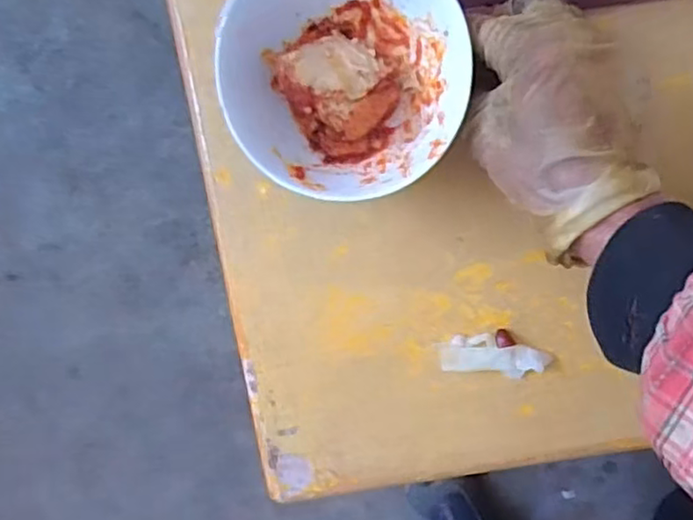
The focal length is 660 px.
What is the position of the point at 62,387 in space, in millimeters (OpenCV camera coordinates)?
(-353, 162, 877)

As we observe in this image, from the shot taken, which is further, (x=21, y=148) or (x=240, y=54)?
(x=21, y=148)

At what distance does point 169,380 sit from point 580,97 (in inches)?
29.30

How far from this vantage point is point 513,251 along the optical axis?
34.5 centimetres

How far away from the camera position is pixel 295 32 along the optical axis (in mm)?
327

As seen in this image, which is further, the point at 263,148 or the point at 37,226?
the point at 37,226

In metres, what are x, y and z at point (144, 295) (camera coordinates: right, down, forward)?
(-0.256, 0.046, 0.886)

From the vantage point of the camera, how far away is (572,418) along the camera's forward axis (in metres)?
0.347

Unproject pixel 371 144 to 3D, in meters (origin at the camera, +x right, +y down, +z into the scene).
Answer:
(0.014, -0.057, 0.330)

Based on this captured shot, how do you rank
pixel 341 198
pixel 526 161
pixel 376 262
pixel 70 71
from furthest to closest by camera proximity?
pixel 70 71, pixel 376 262, pixel 341 198, pixel 526 161

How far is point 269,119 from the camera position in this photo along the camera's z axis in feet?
1.060

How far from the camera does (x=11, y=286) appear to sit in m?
0.884

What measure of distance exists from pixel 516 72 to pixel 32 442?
2.670ft

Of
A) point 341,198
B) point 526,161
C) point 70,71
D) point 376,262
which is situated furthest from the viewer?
point 70,71

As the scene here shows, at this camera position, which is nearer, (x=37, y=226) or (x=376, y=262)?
(x=376, y=262)

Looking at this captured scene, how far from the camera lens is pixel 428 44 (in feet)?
1.026

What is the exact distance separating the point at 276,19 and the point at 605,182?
6.65 inches

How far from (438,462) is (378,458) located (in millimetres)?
34

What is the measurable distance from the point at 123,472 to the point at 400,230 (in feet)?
2.280

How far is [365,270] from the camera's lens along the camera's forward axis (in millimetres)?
357

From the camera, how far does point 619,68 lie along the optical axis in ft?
0.899

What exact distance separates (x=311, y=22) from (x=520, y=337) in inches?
7.57

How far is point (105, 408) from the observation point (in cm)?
89.0
